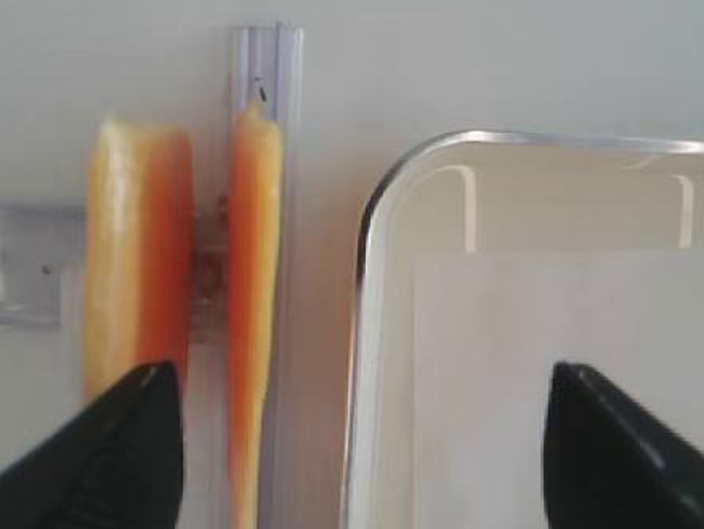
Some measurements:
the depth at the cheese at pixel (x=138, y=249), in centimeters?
12.7 centimeters
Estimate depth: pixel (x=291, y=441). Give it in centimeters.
23.5 centimeters
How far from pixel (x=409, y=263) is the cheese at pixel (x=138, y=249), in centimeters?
11.1 centimeters
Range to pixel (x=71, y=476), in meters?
0.086 meters
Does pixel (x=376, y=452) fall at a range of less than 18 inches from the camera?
yes
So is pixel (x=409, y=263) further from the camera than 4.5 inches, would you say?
yes
